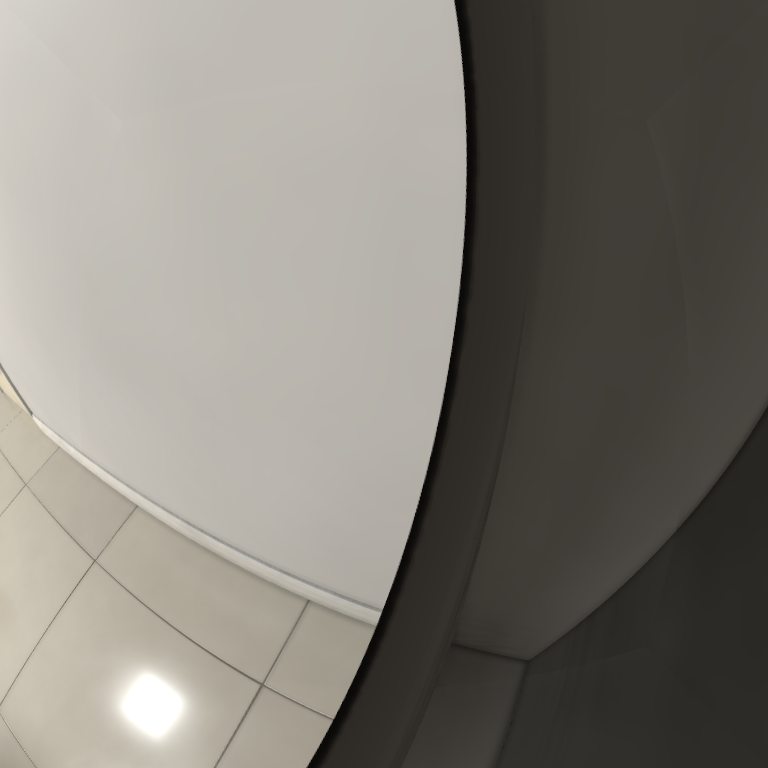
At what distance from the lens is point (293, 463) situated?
1.210 ft

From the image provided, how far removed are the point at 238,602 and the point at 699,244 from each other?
932mm

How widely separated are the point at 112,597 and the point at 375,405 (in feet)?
3.16

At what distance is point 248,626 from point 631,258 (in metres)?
0.88

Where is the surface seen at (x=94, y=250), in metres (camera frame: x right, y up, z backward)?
(-0.279, 0.129, -0.286)

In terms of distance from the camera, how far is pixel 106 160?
21.1 cm

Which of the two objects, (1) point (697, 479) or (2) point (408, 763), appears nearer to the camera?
(1) point (697, 479)

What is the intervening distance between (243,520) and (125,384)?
28.1cm

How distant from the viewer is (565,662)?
377 millimetres

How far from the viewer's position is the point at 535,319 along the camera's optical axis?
182 millimetres

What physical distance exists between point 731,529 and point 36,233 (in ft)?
2.33

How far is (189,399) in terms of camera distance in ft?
1.24

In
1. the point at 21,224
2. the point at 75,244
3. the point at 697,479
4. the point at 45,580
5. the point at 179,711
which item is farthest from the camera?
the point at 45,580

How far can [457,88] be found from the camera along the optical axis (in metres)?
0.12

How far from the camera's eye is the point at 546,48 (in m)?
0.10

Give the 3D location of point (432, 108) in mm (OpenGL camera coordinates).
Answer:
(21, 117, -135)

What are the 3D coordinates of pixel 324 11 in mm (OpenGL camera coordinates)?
(-27, 167, -115)

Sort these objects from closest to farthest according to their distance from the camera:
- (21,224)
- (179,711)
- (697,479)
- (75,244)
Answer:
(697,479), (75,244), (21,224), (179,711)

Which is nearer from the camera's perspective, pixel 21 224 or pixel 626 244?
pixel 626 244

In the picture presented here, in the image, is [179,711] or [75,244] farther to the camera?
[179,711]

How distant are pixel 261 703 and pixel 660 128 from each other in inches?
36.09

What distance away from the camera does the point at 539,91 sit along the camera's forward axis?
0.11m

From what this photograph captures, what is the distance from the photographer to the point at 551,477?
0.810 ft
